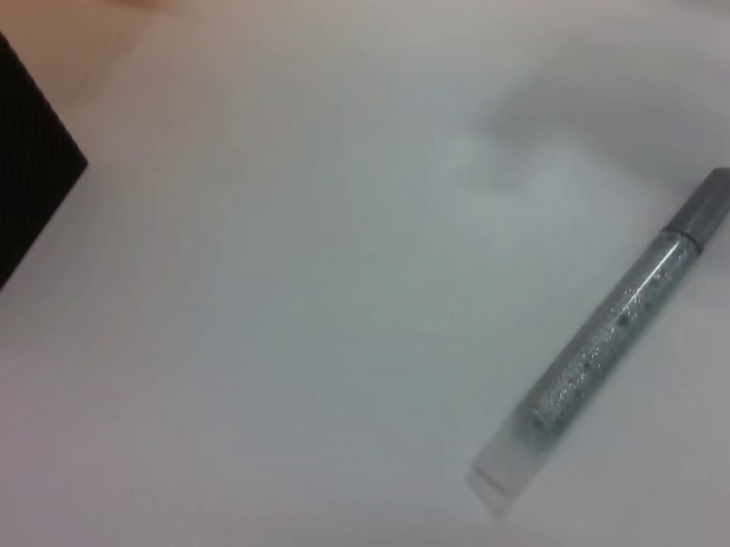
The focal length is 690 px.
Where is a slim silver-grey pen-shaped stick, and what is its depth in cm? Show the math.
Pixel: (605, 343)
Edge pixels: (586, 321), (625, 352)
Size in the image = sqrt((625 - 586)^2 + (352 - 321)^2) = 50 px
Physical size ≈ 1.4 cm
Distance from the camera = focal length * physical size / size in the image = 690 * 1.4 / 50 = 19.3 cm
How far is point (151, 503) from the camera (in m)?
0.20
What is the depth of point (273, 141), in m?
0.25
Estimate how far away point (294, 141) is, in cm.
25.1
